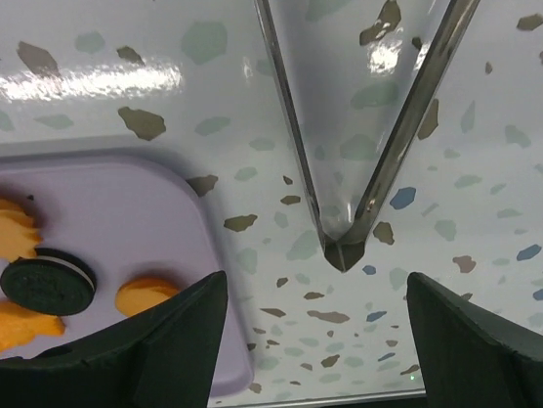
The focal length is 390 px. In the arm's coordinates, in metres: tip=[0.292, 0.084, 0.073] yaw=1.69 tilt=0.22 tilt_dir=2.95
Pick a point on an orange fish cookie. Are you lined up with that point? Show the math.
Orange fish cookie: at (140, 294)
Going straight down, the gripper lands at: (308, 191)
Gap right in the image ≈ -0.097 m
Gap up in the image ≈ -0.055 m
Image right, in the arm's axes = (cos(yaw), sin(yaw)) = (cos(1.69), sin(1.69)) = (-0.119, 0.993)
Image up, in the arm's axes = (-sin(yaw), cos(yaw)) = (-0.993, -0.119)
Move = gap right * image right + gap up * image up = -0.097 * (-0.119, 0.993) + (-0.055) * (-0.993, -0.119) = (0.066, -0.090) m
Target = tip + move = (0.292, 0.084) + (0.066, -0.090) = (0.358, -0.006) m
Length of the move = sqrt(0.066^2 + (-0.090)^2) = 0.112 m
Lined up (within 0.02 m)? 0.112 >= 0.02, so no
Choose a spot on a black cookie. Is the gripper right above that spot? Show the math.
Black cookie: at (53, 283)
Going straight down, the gripper lands at: (308, 191)
Gap right in the image ≈ -0.143 m
Gap up in the image ≈ -0.045 m
Image right, in the arm's axes = (cos(yaw), sin(yaw)) = (cos(1.69), sin(1.69)) = (-0.119, 0.993)
Image up, in the arm's axes = (-sin(yaw), cos(yaw)) = (-0.993, -0.119)
Move = gap right * image right + gap up * image up = -0.143 * (-0.119, 0.993) + (-0.045) * (-0.993, -0.119) = (0.062, -0.137) m
Target = tip + move = (0.292, 0.084) + (0.062, -0.137) = (0.354, -0.053) m
Length of the move = sqrt(0.062^2 + (-0.137)^2) = 0.150 m
Lined up (within 0.02 m)? 0.150 >= 0.02, so no
